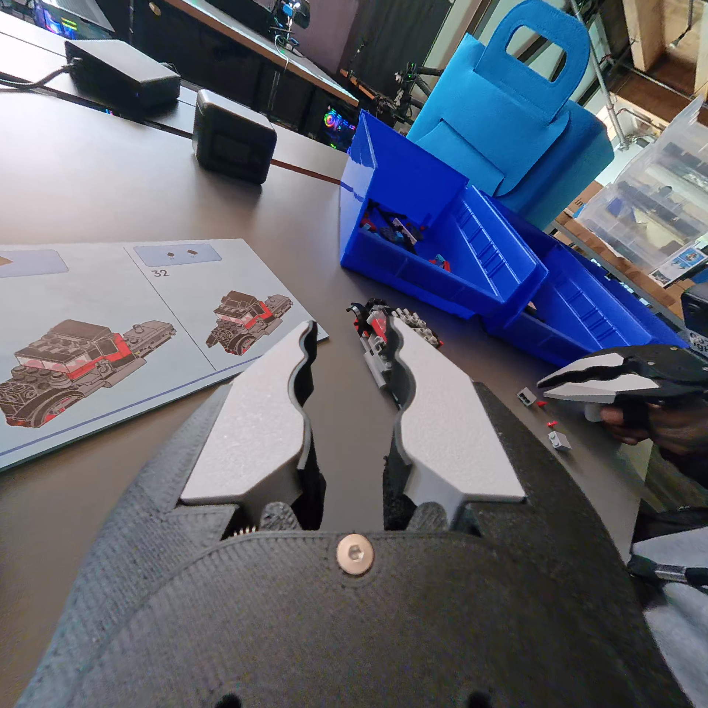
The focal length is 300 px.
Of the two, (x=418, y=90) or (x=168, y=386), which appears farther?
(x=418, y=90)

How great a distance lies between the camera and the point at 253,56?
1670mm

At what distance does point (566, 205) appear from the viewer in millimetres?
656

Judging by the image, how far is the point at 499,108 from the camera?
1.689ft

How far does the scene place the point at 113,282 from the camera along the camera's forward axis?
18.2cm

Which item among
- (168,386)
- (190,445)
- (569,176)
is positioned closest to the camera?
(190,445)

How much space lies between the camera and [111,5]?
1587mm

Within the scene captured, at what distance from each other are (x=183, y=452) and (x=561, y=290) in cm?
63.6

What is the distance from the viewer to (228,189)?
1.041ft

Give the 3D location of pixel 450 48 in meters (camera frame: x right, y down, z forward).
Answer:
(1.273, -4.029, 3.922)

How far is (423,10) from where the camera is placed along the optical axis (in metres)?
3.31

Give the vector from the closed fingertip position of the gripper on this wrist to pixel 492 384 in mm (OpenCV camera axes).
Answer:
(151, 50, 173)

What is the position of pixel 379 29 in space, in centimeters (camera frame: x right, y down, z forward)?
(28.0, -354.1, 324.3)

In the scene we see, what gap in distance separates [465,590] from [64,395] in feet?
0.57

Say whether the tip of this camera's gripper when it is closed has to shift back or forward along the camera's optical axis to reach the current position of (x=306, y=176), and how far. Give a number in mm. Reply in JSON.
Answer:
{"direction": "forward", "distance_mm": 300}

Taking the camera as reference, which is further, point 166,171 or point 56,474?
point 166,171

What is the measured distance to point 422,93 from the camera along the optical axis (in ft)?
11.57

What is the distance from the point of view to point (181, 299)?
199 millimetres

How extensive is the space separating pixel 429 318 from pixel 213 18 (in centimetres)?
189.4

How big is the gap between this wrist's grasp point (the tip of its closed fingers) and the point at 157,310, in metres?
0.13

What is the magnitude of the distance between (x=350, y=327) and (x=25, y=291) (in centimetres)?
20.3

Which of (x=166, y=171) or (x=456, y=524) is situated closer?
(x=456, y=524)

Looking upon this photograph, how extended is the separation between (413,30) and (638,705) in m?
5.10

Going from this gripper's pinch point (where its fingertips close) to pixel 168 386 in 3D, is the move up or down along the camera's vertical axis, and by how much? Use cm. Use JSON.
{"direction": "down", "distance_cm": 3.4}

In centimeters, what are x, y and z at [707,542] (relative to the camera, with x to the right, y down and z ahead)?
(27.6, 14.8, 23.3)

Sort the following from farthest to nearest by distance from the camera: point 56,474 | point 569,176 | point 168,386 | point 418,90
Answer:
1. point 418,90
2. point 569,176
3. point 168,386
4. point 56,474

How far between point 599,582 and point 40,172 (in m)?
0.35
